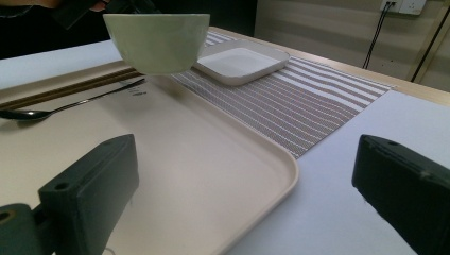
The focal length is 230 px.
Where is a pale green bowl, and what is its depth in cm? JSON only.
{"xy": [158, 39], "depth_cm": 24.3}
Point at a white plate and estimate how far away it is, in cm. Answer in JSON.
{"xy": [237, 61], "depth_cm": 43.0}
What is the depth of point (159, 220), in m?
0.177
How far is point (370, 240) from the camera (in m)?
0.161
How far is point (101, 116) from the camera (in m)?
0.290
